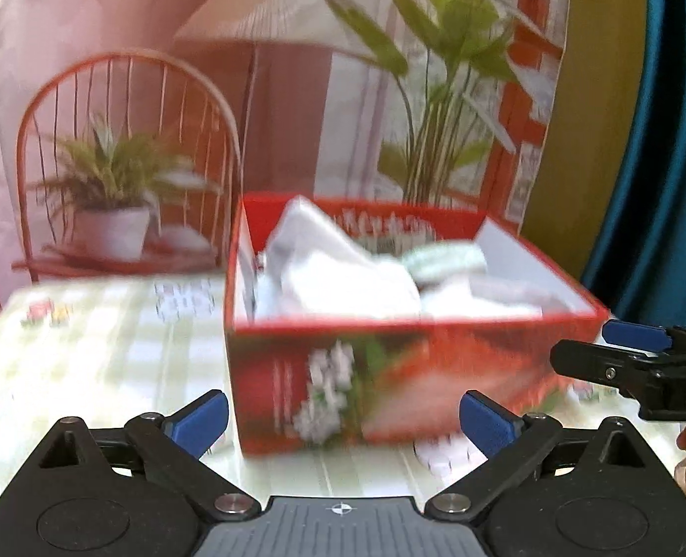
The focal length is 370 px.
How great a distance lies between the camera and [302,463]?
0.25 m

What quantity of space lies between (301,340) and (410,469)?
0.486ft

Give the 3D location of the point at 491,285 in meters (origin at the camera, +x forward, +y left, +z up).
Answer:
(0.283, -0.120, -0.004)

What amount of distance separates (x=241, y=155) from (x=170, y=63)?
0.18 metres

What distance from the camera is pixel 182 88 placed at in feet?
1.42

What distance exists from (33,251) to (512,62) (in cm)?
87.6

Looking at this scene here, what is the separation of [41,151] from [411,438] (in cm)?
64.4

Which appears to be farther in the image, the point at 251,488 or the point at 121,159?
the point at 121,159

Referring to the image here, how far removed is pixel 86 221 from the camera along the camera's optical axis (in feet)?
1.61

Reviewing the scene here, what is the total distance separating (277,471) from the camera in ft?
0.79

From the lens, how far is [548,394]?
0.951 feet

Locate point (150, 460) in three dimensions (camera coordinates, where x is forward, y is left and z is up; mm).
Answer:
(69, 45, -41)

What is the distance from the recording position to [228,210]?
21.29 inches

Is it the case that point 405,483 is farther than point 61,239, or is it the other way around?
point 61,239

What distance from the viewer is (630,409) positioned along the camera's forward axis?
322 millimetres

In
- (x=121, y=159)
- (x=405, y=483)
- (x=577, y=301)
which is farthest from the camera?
(x=121, y=159)

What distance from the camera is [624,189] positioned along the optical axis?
607mm

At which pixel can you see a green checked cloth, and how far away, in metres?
(103, 337), 0.332 metres
